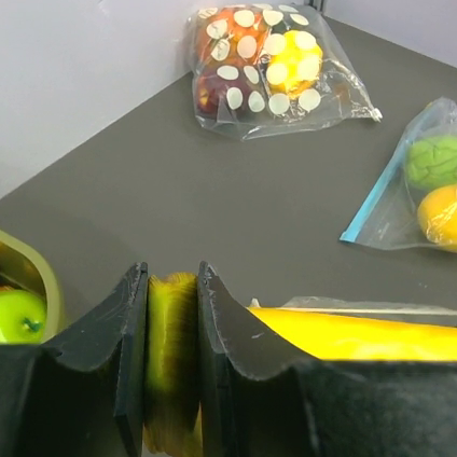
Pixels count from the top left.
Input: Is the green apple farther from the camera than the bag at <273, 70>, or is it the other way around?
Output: bag
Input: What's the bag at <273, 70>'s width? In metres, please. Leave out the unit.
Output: 0.221
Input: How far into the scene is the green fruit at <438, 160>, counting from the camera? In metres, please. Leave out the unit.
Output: 0.457
